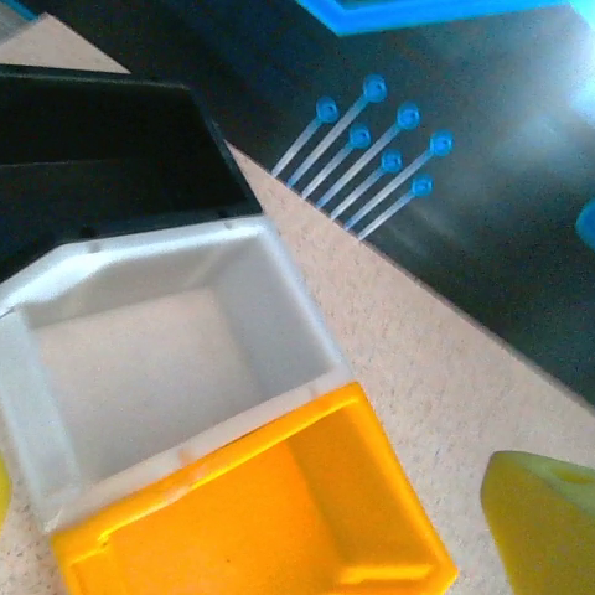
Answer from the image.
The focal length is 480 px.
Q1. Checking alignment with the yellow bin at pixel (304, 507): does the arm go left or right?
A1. right

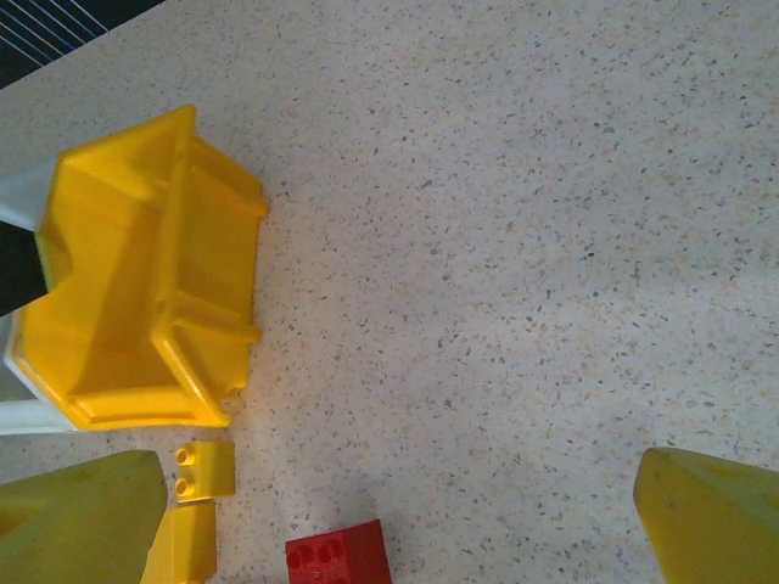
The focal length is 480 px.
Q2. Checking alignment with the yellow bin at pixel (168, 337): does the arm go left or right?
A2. left

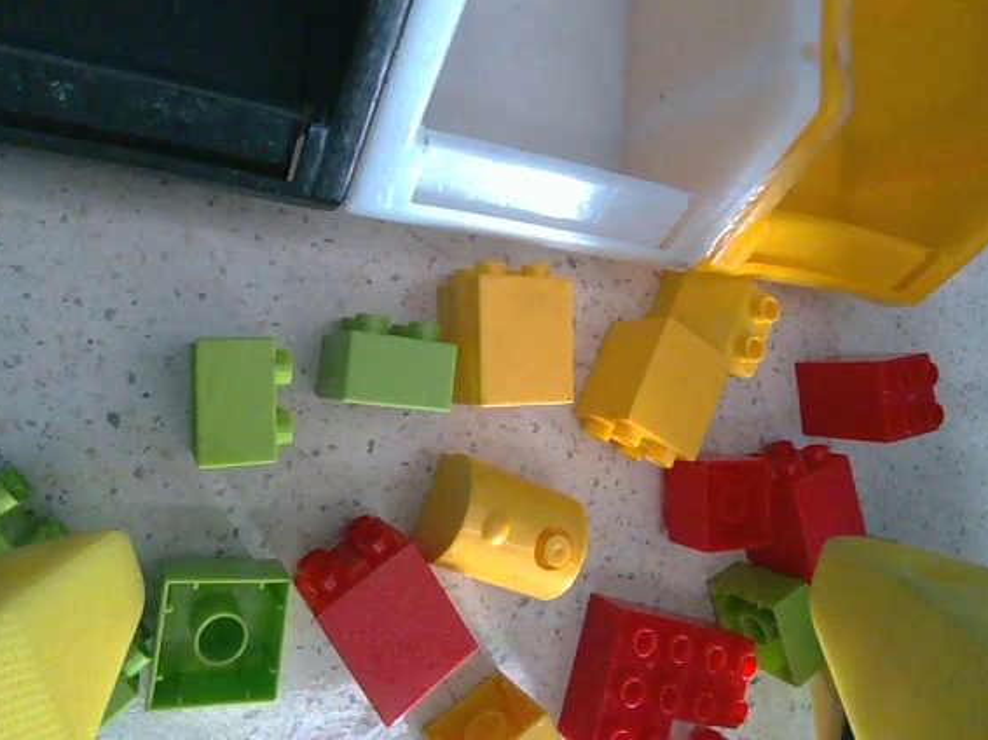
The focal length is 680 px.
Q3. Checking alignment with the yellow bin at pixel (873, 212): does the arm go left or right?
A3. right

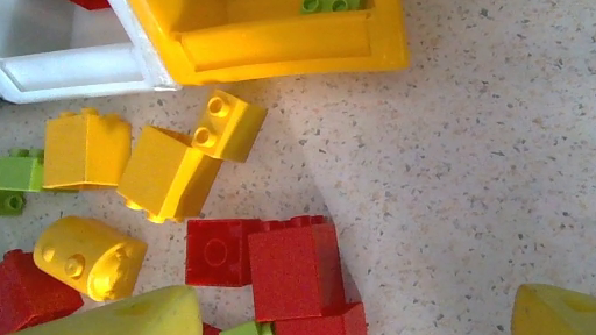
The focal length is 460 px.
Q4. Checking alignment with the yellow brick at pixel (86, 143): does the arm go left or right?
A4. left

